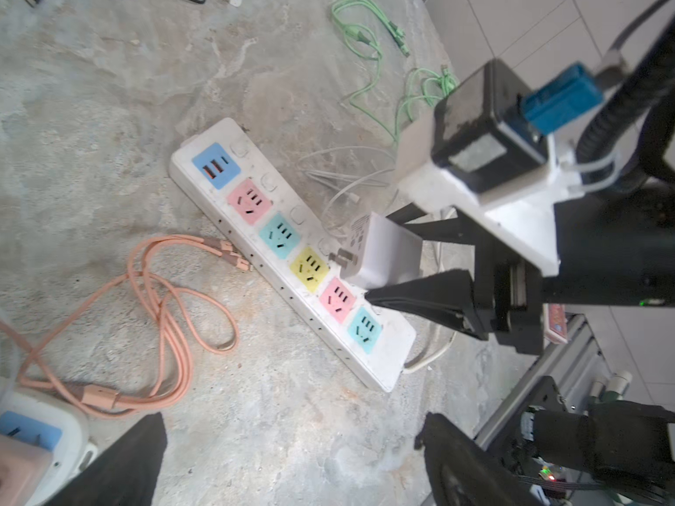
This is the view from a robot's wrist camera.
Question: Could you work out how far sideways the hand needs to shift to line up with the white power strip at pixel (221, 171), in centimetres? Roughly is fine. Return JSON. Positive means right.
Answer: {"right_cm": -6}

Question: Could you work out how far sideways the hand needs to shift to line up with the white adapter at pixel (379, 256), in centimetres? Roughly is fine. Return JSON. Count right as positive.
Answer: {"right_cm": 6}

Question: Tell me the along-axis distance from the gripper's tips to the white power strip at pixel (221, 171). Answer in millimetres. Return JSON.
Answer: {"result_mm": 221}

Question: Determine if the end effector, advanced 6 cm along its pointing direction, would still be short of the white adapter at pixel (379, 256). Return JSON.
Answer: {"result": true}

